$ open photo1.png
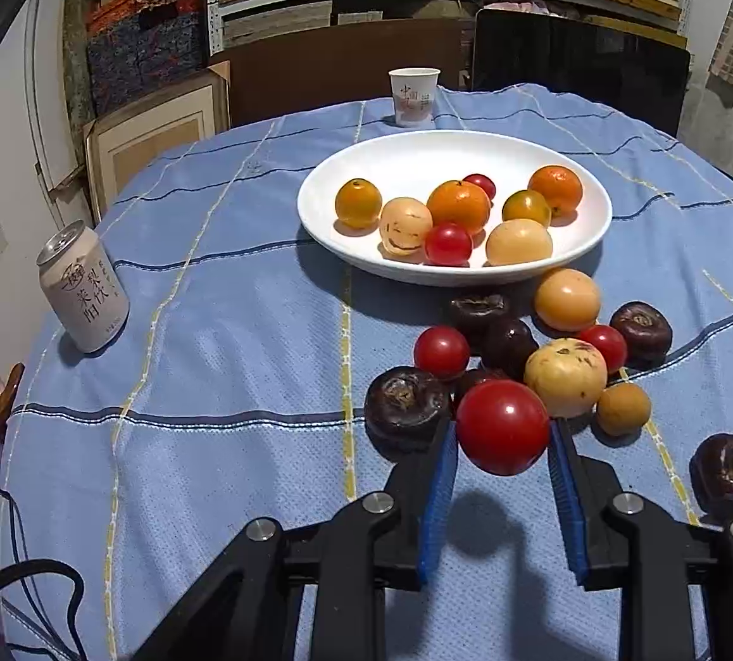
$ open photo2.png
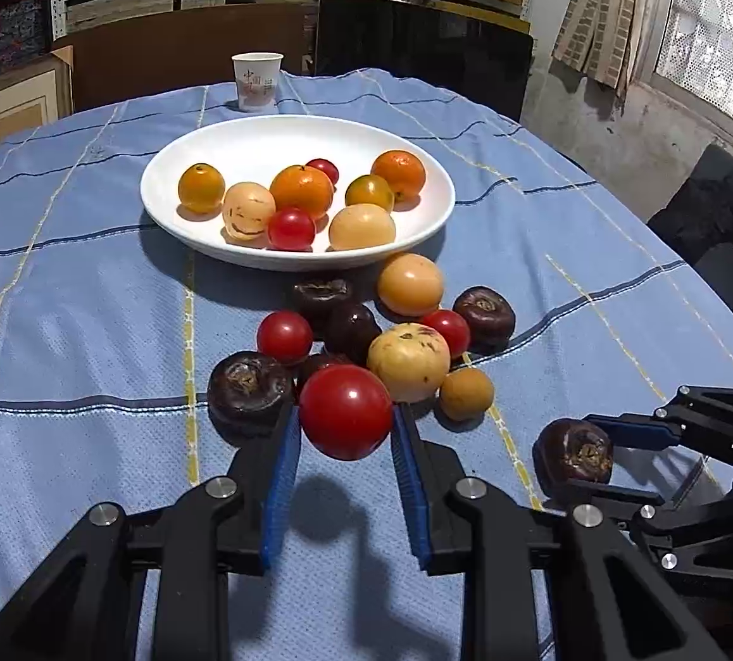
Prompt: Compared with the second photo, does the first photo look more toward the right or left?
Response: left

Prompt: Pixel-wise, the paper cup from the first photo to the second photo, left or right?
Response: left

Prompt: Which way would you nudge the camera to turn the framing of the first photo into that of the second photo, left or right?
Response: right

